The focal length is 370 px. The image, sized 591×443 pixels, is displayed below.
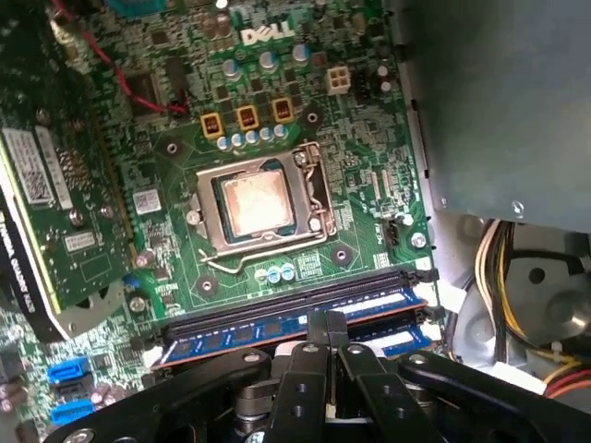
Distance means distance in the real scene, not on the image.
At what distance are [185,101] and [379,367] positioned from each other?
15.3 cm

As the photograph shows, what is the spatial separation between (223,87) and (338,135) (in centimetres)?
6.5

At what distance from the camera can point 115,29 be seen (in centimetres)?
18.2

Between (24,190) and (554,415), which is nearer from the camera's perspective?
(554,415)

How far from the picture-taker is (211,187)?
18.9 cm

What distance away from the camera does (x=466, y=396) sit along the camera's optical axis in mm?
94

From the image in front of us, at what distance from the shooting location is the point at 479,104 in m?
0.144

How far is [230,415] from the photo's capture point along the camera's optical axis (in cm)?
10.6

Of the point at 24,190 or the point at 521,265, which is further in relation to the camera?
the point at 521,265

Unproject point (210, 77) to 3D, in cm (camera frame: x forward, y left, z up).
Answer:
(18.7, 4.4, 7.6)

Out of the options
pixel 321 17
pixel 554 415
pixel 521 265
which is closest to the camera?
pixel 554 415

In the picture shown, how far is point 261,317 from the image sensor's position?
196 millimetres

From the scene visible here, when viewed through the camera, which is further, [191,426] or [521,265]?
[521,265]

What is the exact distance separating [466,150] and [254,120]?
10.2cm

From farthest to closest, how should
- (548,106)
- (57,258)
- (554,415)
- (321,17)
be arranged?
(321,17) > (57,258) > (548,106) > (554,415)

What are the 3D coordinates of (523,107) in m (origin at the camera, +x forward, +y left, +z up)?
(0.120, -0.075, 0.039)

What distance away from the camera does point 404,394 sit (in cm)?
8.9

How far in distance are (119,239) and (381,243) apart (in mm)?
135

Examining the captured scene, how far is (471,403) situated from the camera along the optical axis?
3.66 inches

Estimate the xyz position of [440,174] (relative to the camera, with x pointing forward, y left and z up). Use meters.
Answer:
(0.191, -0.076, 0.027)

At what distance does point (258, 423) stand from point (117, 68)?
0.177 m

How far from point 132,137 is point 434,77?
15.5 centimetres

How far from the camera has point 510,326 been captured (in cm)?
21.0
